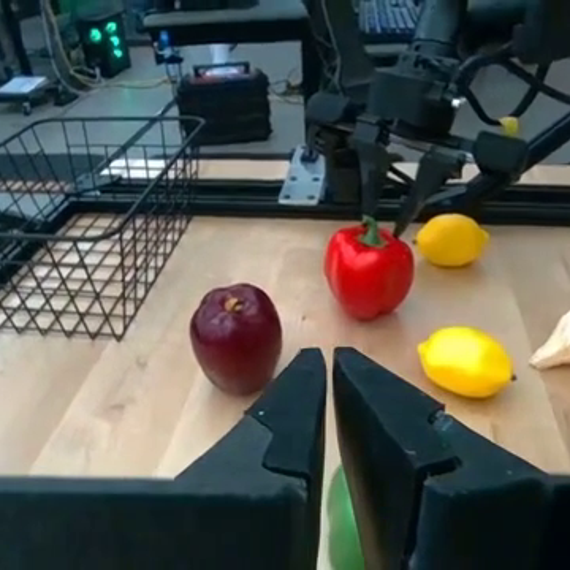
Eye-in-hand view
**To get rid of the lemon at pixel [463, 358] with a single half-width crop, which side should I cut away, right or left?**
right

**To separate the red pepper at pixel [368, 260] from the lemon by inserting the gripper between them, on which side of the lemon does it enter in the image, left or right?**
left

